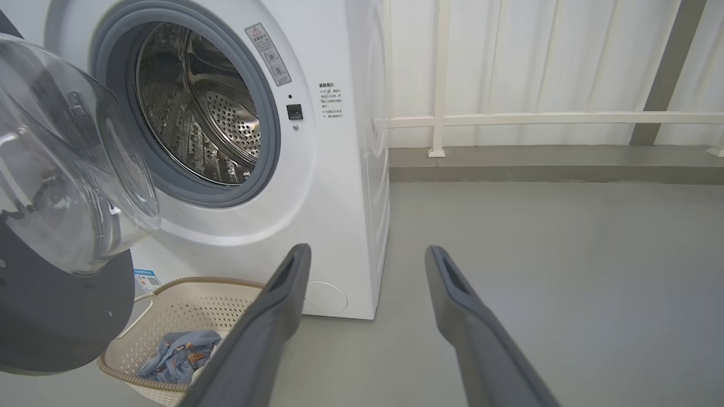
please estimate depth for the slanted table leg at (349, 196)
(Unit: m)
Not in this picture

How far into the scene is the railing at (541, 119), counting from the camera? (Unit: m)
1.111

